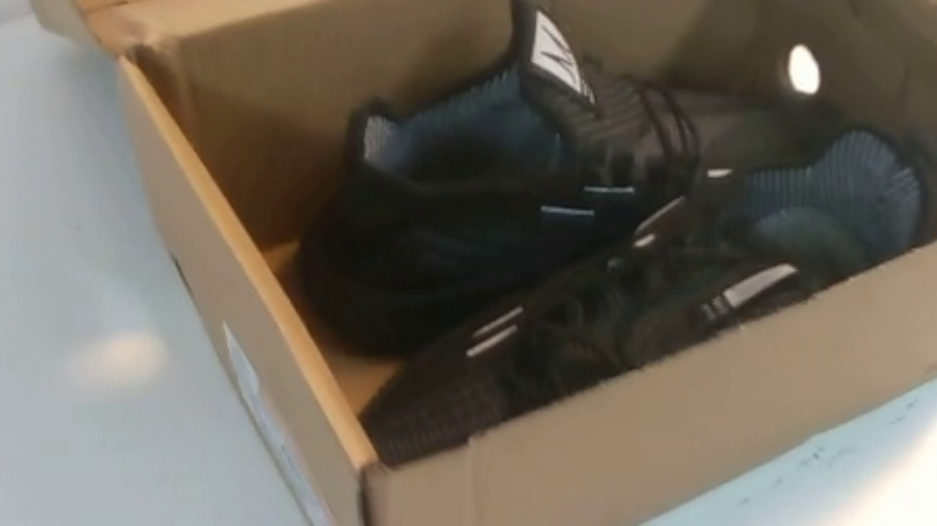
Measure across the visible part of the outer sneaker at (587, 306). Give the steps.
Physical size ≈ 22.8 cm
Endpoints: (375, 396), (912, 170)
Apparent size = sqrt((912 - 375)^2 + (396 - 170)^2) = 583 px
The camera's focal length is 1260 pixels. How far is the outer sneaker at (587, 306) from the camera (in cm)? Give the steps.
Distance from the camera = focal length * physical size / apparent size = 1260 * 22.8 / 583 = 49.3 cm
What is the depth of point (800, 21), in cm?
61.4
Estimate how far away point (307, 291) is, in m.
0.556
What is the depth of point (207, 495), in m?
0.510
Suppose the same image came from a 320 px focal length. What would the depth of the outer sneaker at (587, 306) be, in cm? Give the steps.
Distance from the camera = focal length * physical size / apparent size = 320 * 22.8 / 583 = 12.5 cm
